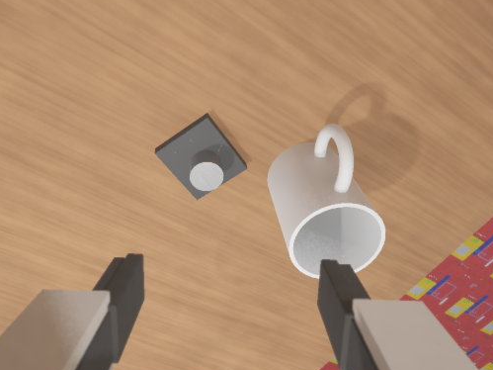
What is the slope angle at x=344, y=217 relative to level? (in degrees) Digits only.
90
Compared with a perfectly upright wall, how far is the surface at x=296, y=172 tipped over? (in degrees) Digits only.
0
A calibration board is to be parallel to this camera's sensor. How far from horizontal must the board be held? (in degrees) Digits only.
33
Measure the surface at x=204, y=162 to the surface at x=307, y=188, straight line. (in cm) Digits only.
8.5
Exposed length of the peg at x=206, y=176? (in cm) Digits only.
2.1
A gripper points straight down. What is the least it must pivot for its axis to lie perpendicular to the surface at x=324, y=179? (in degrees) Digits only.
90
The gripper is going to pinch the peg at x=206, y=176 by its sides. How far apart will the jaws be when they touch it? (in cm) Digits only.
2.8
